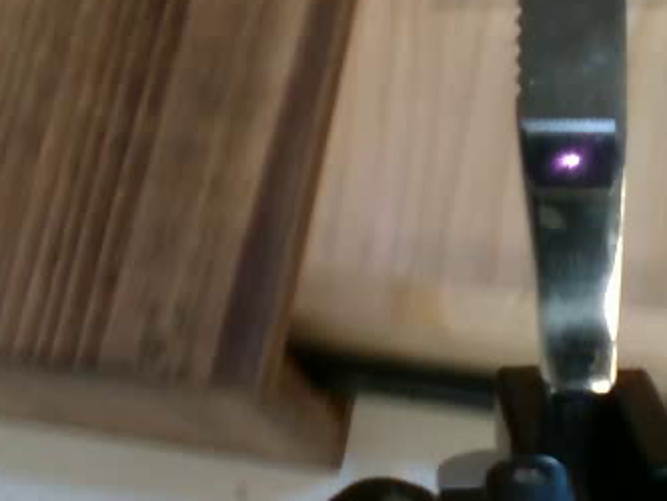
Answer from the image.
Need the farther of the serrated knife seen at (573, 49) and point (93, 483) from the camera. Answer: Point (93, 483) sits farther back.
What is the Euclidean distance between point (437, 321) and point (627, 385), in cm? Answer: I'd say 18.6 cm.
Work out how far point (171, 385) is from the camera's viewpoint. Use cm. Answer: 34.5 cm or so.
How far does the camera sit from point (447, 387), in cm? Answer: 39.3 cm from the camera.
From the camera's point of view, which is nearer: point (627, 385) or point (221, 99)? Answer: The nearer one is point (627, 385).
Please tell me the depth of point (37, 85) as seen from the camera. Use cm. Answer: The depth is 38.3 cm.
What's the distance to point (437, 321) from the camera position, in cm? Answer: Roughly 35.6 cm from the viewpoint.
